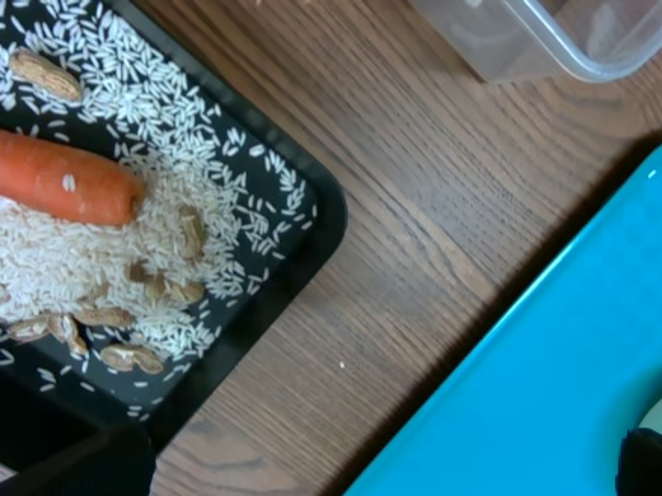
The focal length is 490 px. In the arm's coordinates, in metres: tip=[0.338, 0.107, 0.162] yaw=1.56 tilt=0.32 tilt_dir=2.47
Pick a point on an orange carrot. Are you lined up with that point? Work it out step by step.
Orange carrot: at (24, 159)
Going straight down, the gripper lands at: (321, 272)
Offset right in the image ~ -0.122 m
Offset up in the image ~ 0.056 m
Image right, in the arm's axes = (cos(yaw), sin(yaw)) = (cos(1.56), sin(1.56)) = (0.011, 1.000)
Image up, in the arm's axes = (-sin(yaw), cos(yaw)) = (-1.000, 0.011)
Move = offset right * image right + offset up * image up = -0.122 * (0.011, 1.000) + 0.056 * (-1.000, 0.011) = (-0.057, -0.121) m
Goal = tip + move = (0.338, 0.107) + (-0.057, -0.121) = (0.281, -0.014) m
Distance to move = sqrt((-0.057)**2 + (-0.121)**2) = 0.134 m
Lined up (within 0.02 m)? 0.134 >= 0.02, so no
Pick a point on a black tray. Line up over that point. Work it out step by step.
Black tray: at (280, 288)
Going straight down, the gripper lands at: (321, 272)
Offset right in the image ~ -0.022 m
Offset up in the image ~ -0.005 m
Image right, in the arm's axes = (cos(yaw), sin(yaw)) = (cos(1.56), sin(1.56)) = (0.011, 1.000)
Image up, in the arm's axes = (-sin(yaw), cos(yaw)) = (-1.000, 0.011)
Move = offset right * image right + offset up * image up = -0.022 * (0.011, 1.000) + (-0.005) * (-1.000, 0.011) = (0.005, -0.022) m
Goal = tip + move = (0.338, 0.107) + (0.005, -0.022) = (0.343, 0.085) m
Distance to move = sqrt(0.005**2 + (-0.022)**2) = 0.023 m
Lined up before the move (within 0.02 m)? 0.023 >= 0.02, so no
